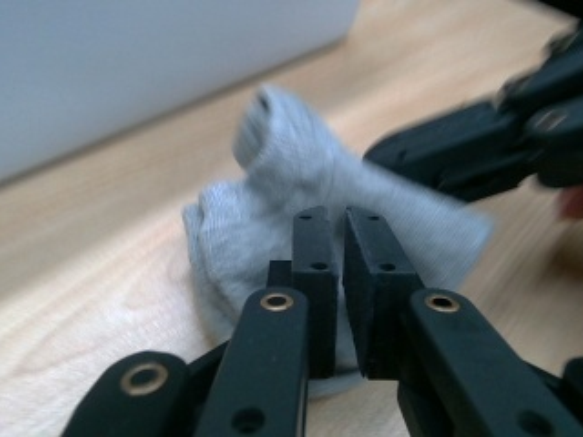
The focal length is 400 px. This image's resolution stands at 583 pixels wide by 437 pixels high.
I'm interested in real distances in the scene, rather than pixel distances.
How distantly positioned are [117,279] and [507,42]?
0.33m

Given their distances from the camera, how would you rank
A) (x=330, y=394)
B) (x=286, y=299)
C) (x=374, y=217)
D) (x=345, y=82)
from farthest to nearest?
(x=345, y=82), (x=330, y=394), (x=374, y=217), (x=286, y=299)

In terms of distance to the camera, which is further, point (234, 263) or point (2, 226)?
point (2, 226)

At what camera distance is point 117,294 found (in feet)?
0.41

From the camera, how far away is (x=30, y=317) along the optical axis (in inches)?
4.60

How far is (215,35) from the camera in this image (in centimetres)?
17.2

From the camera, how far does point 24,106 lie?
0.13 m

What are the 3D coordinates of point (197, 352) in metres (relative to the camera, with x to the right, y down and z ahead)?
(-0.027, 0.039, 0.114)

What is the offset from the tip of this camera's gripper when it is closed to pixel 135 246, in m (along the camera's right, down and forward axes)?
(-0.065, 0.002, 0.024)

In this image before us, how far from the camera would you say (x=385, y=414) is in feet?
0.37

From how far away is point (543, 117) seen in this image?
0.311ft

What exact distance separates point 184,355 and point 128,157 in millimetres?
90

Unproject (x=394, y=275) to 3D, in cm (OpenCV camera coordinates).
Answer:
(1.6, 0.9, 6.3)

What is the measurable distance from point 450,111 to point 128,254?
0.369 feet

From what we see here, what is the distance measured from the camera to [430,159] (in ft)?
0.34

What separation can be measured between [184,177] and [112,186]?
2.8 centimetres

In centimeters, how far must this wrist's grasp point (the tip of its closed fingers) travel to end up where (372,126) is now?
11.1

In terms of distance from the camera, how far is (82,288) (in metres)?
0.12

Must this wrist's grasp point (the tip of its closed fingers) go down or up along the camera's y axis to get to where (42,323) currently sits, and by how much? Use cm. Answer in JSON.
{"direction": "down", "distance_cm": 2.3}

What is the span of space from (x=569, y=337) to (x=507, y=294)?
0.080ft

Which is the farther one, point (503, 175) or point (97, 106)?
point (97, 106)

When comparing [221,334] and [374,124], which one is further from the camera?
[374,124]

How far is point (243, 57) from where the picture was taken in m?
0.19

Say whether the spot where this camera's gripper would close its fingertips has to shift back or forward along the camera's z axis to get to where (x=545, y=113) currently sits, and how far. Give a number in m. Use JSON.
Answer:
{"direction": "back", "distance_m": 0.018}

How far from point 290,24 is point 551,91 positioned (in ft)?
0.46

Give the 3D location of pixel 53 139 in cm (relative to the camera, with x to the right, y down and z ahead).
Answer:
(-8.8, -2.9, 14.6)

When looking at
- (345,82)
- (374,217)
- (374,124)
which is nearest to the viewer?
(374,217)
